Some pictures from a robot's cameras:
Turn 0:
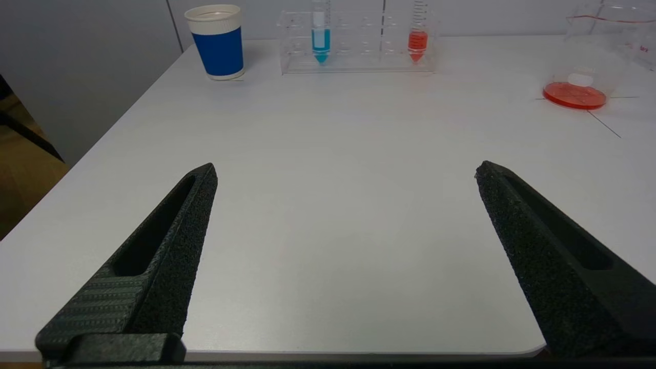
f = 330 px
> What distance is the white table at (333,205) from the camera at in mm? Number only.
303
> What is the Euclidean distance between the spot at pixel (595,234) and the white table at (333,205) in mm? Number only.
221
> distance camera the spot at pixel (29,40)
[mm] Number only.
706
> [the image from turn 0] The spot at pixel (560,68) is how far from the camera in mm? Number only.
429
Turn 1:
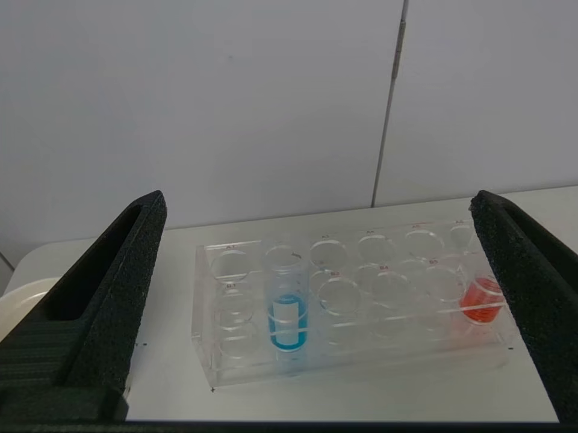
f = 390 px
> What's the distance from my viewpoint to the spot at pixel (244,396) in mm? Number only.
300
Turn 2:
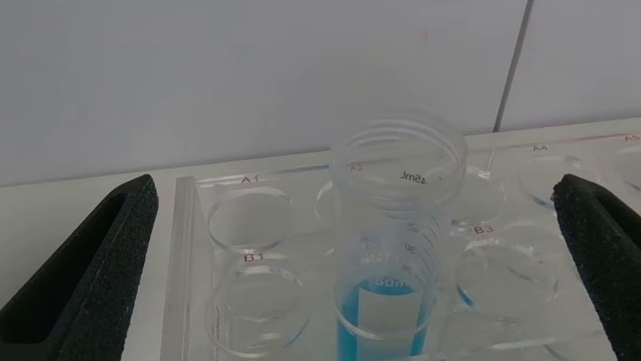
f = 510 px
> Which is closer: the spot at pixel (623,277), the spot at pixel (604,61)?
spot at pixel (623,277)
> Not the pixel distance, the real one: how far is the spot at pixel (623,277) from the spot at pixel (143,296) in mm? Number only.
220
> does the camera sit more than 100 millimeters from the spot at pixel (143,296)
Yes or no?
yes
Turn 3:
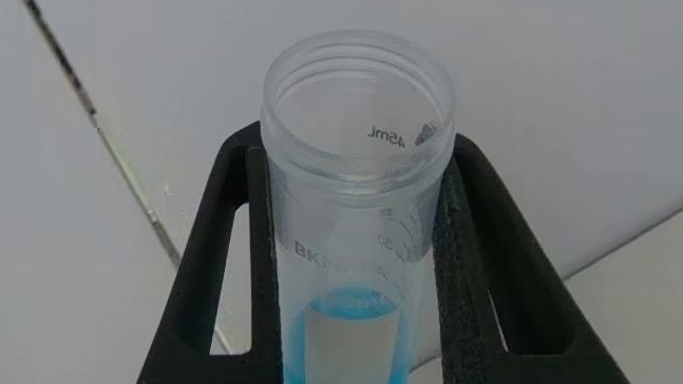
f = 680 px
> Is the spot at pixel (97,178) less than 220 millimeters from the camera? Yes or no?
no
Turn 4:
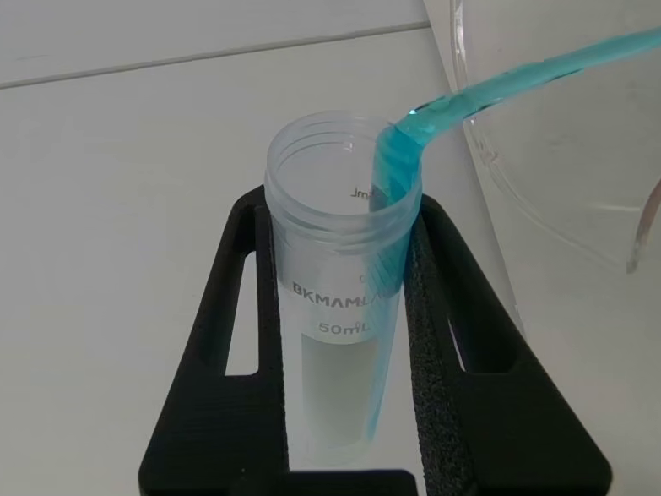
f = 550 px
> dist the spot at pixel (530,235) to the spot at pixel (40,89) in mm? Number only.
347
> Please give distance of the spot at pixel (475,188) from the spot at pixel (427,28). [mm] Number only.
127
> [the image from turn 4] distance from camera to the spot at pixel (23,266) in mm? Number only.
331
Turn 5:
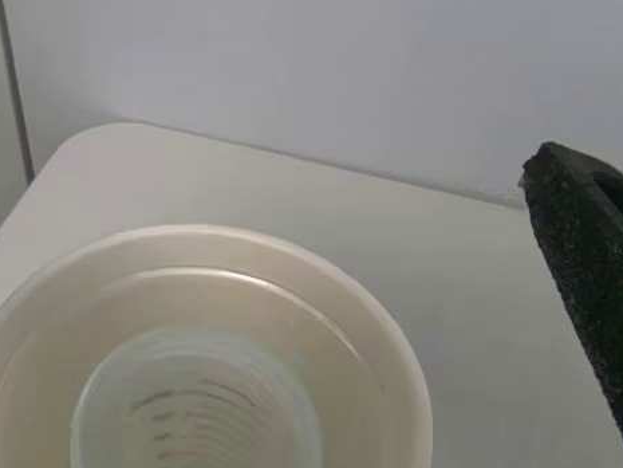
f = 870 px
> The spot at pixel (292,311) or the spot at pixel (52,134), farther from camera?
spot at pixel (52,134)
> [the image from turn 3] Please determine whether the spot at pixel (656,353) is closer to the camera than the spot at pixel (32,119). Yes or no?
no
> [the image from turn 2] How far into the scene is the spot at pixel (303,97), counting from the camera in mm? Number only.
285
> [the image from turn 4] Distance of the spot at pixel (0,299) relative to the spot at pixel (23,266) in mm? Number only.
24
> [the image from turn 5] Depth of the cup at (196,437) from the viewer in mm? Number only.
160
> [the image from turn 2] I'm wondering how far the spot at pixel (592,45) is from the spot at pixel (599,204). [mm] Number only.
223
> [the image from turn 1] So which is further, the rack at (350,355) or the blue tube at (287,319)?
rack
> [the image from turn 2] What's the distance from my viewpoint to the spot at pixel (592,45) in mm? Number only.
290
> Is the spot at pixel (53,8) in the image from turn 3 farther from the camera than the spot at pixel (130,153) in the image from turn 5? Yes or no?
no
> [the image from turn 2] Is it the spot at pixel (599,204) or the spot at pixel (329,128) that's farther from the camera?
spot at pixel (329,128)
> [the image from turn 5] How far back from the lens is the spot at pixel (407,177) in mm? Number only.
333
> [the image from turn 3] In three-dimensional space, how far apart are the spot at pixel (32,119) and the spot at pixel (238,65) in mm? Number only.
92
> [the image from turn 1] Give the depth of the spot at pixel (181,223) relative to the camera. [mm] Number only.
415
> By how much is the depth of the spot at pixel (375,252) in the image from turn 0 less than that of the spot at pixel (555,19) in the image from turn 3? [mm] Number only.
111
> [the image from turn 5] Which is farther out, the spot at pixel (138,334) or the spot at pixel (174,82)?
spot at pixel (174,82)
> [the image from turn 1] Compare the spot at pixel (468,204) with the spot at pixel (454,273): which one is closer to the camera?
spot at pixel (454,273)
